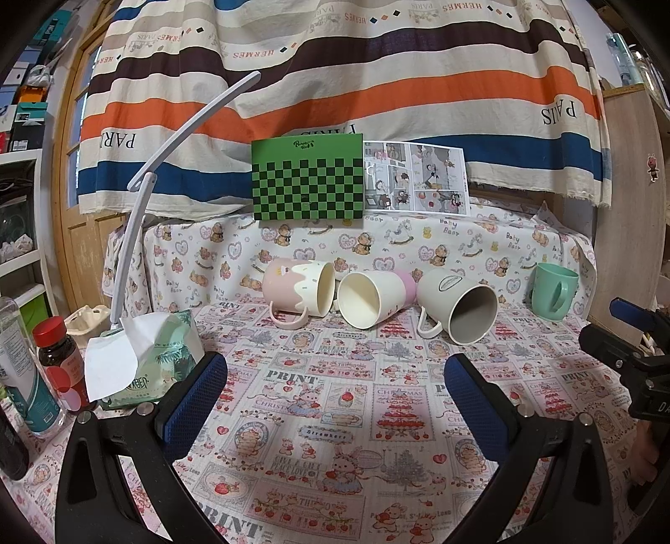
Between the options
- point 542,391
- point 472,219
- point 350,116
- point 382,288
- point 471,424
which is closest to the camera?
point 471,424

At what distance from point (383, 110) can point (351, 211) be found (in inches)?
10.48

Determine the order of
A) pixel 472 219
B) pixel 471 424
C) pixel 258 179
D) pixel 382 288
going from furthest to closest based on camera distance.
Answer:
pixel 472 219
pixel 258 179
pixel 382 288
pixel 471 424

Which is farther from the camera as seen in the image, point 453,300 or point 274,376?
point 453,300

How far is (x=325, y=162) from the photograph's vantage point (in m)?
0.349

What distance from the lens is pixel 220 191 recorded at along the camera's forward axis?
43.4 cm

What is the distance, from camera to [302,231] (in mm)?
408

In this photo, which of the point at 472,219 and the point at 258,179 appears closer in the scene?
the point at 258,179

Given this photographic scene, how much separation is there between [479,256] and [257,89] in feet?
1.669

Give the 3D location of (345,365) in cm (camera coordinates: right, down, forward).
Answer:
(1.3, 9.4, 27.1)

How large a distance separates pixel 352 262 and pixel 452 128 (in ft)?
1.215

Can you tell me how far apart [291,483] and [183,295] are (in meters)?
0.453

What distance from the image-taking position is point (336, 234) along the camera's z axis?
1.334 ft

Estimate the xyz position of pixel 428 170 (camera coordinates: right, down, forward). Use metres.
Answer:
(0.193, -0.222, 0.465)

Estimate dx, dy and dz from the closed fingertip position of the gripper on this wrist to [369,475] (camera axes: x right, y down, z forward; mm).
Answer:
(25, 102, 10)

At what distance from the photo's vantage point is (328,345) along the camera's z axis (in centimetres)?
31.0

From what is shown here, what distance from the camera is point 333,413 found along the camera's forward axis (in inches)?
7.95

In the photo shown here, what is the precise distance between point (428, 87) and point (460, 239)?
33.2 cm

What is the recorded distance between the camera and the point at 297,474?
0.141 metres

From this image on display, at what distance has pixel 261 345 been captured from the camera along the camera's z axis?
0.307m

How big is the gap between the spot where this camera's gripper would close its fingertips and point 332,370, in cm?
14.6

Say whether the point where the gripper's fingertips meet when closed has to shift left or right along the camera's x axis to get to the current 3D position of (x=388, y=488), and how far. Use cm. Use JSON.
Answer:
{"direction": "right", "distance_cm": 3.7}

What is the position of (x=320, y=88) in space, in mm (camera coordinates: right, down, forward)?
(-24, -345, 373)

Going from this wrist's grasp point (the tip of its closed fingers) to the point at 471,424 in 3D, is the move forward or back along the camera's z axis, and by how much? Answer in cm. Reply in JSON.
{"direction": "back", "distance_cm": 5.6}

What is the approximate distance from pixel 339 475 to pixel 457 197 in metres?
0.510

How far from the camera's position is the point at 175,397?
6.8 centimetres

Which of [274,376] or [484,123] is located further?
[484,123]
